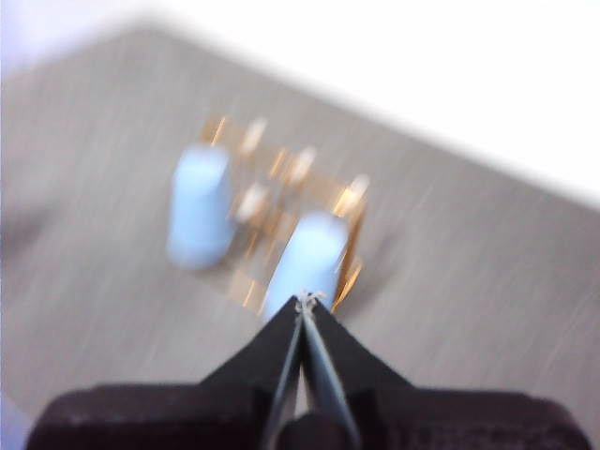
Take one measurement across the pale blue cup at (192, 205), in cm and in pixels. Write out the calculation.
True size ~ 7.0 cm
Edges: (171, 204), (229, 208)
Size in pixels = sqrt((229 - 171)**2 + (208 - 204)**2) = 58 px
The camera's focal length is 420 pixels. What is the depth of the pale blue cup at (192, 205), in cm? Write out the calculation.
Distance from the camera = focal length * true size / size in pixels = 420 * 7.0 / 58 = 50.7 cm
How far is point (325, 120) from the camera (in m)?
0.829
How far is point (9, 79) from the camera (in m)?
0.796
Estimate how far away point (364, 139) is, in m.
0.805
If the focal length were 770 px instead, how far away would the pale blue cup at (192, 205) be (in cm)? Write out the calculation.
Distance from the camera = focal length * true size / size in pixels = 770 * 7.0 / 58 = 92.9 cm
